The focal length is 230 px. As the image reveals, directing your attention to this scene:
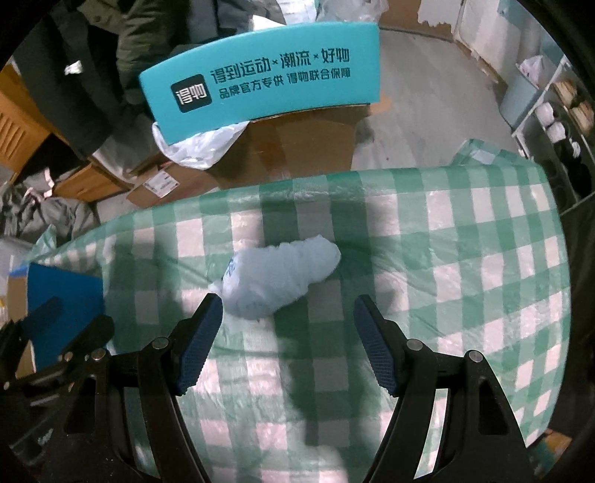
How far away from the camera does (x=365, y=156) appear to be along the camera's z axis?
612 mm

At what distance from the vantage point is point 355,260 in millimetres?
190

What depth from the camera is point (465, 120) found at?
1.982 feet

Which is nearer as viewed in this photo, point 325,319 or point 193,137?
point 325,319

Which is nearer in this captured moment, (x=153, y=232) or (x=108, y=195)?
(x=153, y=232)

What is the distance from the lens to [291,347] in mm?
184

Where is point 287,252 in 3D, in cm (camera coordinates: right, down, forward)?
(-0.1, 0.9, 16.8)

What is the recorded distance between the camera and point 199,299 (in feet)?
0.655

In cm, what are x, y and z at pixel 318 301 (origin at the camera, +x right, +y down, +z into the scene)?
(2.6, 5.2, 19.1)

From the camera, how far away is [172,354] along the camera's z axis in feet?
0.224

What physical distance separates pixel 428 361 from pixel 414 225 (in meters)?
0.148

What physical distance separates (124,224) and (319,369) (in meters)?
0.257

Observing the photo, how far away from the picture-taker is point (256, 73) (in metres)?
0.244

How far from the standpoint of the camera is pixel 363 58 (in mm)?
229

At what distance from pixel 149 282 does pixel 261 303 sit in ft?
0.432

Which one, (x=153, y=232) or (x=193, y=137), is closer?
(x=153, y=232)

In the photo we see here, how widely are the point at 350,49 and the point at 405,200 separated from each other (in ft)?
0.735
